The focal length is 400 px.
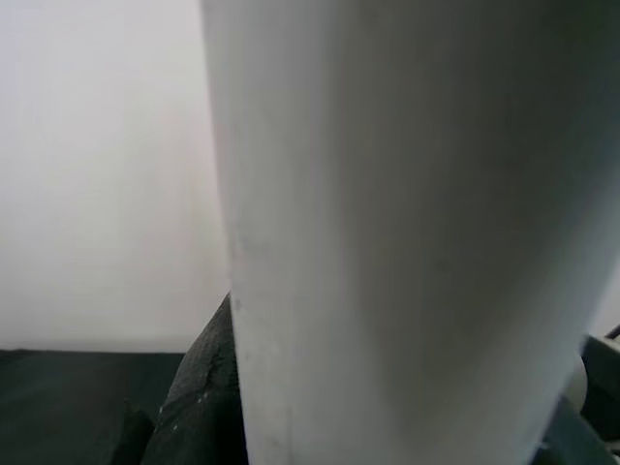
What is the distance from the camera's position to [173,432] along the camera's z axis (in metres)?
0.064

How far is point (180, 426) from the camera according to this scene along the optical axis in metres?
0.064

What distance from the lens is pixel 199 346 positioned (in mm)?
77

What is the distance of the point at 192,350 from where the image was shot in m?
0.078

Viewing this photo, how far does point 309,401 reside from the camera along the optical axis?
11.3 cm

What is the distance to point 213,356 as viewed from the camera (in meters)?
0.070

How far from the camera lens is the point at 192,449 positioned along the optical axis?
0.203 feet
